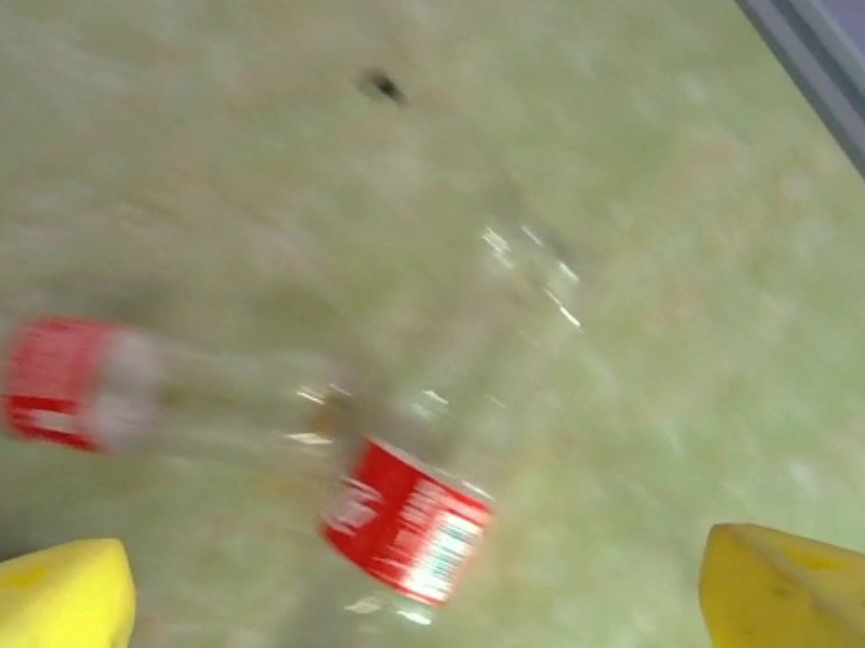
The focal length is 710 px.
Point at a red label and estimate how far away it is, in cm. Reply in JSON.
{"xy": [410, 528], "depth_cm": 28.2}
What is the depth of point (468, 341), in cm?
35.6
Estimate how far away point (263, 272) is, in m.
0.38
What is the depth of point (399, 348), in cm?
36.0
